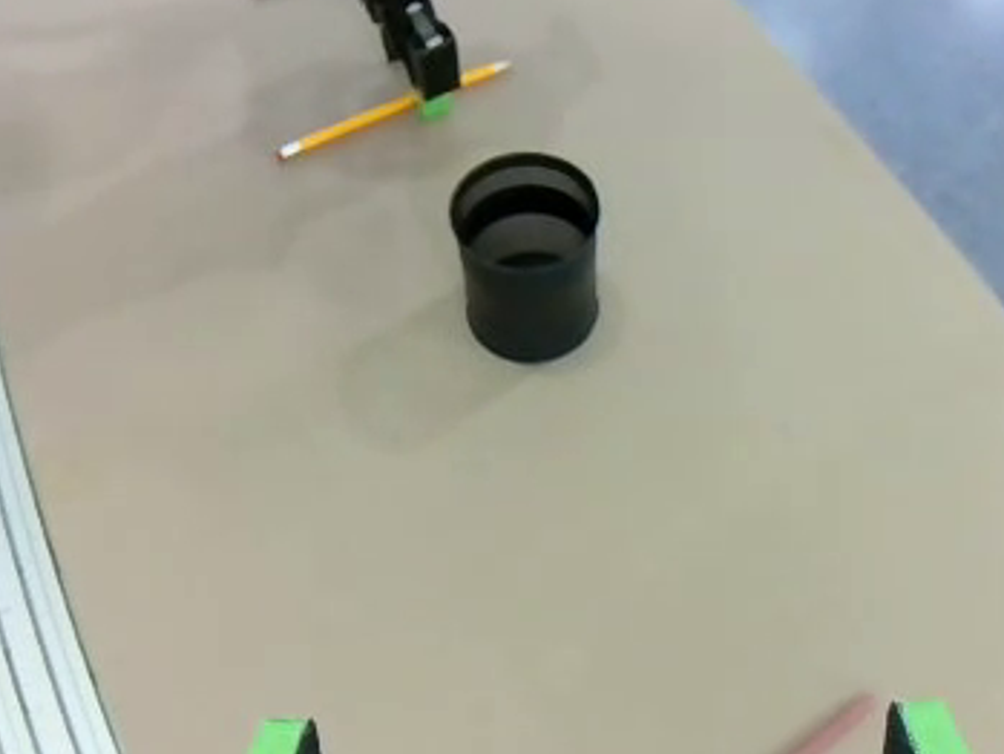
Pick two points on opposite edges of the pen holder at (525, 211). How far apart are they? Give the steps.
Physical size: about 12.1 cm
Edge pixels: (525, 153), (525, 361)
Apparent size = 361 - 153 = 208 px
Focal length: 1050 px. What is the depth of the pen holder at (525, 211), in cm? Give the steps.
Distance = focal length * physical size / apparent size = 1050 * 12.1 / 208 = 61.1 cm
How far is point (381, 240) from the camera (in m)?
0.67
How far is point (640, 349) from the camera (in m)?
0.63
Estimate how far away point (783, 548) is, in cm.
57.8
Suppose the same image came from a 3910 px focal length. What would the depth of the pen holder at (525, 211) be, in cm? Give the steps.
Distance = focal length * physical size / apparent size = 3910 * 12.1 / 208 = 227.5 cm
